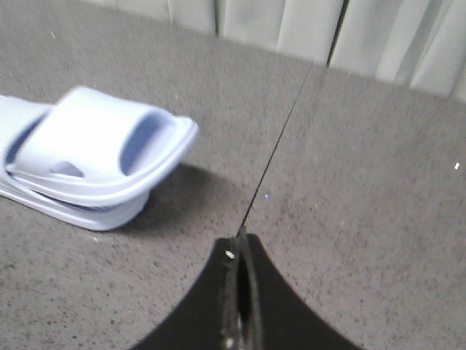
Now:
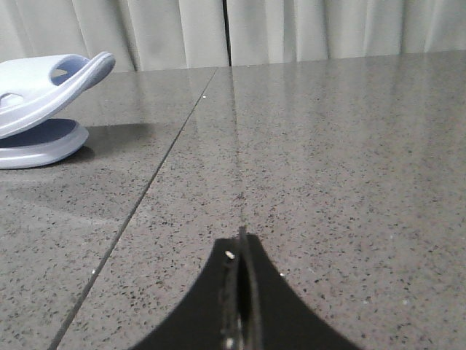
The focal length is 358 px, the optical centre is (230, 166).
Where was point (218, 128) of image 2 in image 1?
[292, 221]
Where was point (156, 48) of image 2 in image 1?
[248, 18]
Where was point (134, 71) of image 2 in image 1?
[214, 35]
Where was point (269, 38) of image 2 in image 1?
[387, 48]
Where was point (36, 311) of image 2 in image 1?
out of view
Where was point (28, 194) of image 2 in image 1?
[74, 283]
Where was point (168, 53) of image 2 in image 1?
[259, 27]
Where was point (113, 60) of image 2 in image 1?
[195, 137]
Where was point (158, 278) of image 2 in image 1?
out of view
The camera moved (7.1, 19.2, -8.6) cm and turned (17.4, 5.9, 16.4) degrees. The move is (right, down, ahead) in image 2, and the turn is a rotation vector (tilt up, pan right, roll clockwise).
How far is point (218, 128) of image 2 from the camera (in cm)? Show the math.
In image 1: (292, 221)
Lens distortion: small
Corrected for the turn = (292, 221) rotated by (-17.4, -5.9, -16.4) degrees = (289, 321)
Parallax in y = 321 - 128 = 193 px
Pixels from centre = 321 - 166 = 155 px
Depth = (focal length * move down - pixels from centre * move ahead) / parallax = (358 * 19.2 - 155 * (-8.6)) / 193 = (6873.6 - (-1333)) / 193 = 8206.6 / 193 = 42.5 cm
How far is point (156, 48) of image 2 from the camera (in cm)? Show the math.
In image 1: (248, 18)
Lens distortion: small
Corrected for the turn = (248, 18) rotated by (-17.4, -5.9, -16.4) degrees = (187, 139)
Parallax in y = 139 - 48 = 91 px
Pixels from centre = 139 - 166 = -27 px
Depth = (focal length * move down - pixels from centre * move ahead) / parallax = (358 * 19.2 - (-27) * (-8.6)) / 91 = (6873.6 - 232.2) / 91 = 6641.4 / 91 = 73.0 cm
